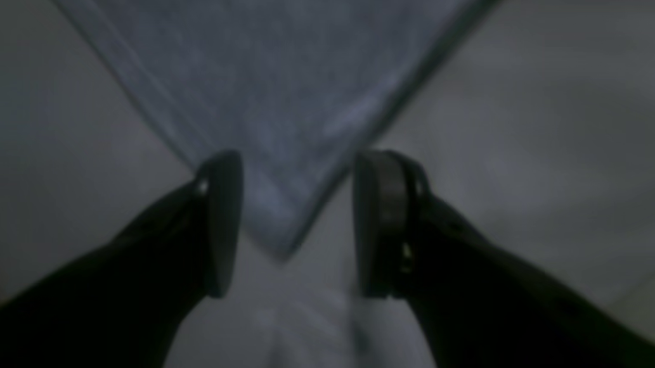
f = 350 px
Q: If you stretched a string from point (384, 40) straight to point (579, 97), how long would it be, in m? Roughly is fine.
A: 0.07 meters
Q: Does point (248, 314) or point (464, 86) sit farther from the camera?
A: Point (248, 314)
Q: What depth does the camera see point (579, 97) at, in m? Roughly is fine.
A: 0.12 meters
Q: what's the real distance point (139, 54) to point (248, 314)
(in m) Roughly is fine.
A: 0.18 meters
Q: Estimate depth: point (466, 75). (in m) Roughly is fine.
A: 0.13 meters
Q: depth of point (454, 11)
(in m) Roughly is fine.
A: 0.13 meters
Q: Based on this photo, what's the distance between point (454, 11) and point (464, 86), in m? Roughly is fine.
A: 0.03 meters
